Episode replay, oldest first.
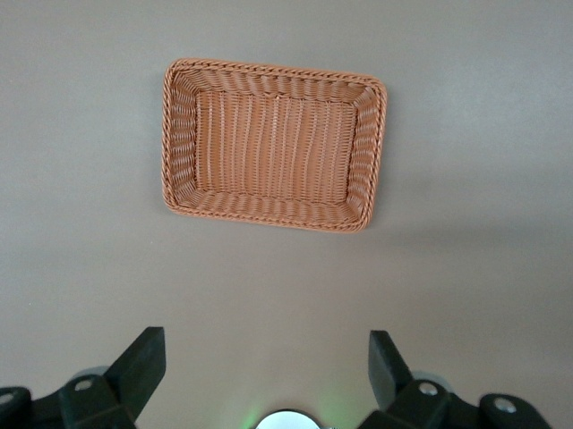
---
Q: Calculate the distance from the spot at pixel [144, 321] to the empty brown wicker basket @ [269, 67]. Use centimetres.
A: Roughly 53.0 cm
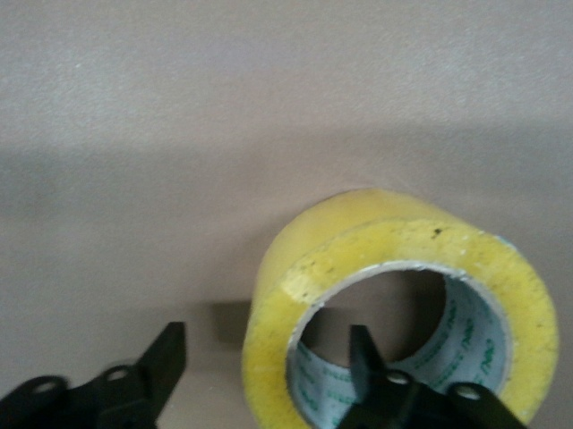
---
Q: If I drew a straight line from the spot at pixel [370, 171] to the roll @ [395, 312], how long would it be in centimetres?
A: Roughly 6.9 cm
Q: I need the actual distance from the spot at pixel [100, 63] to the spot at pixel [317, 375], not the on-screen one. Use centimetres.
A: Roughly 15.8 cm
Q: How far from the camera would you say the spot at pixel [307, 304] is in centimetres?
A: Roughly 10.6 cm
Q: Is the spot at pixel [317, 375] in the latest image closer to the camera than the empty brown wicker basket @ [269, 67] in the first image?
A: Yes
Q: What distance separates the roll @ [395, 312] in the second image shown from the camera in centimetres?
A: Roughly 16.4 cm
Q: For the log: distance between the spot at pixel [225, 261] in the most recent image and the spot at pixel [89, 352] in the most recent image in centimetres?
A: Roughly 8.3 cm
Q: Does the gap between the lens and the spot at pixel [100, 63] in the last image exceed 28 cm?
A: No
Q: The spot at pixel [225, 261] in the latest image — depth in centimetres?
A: Roughly 15.6 cm
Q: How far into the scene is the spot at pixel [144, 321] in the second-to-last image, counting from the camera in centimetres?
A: Roughly 68.6 cm
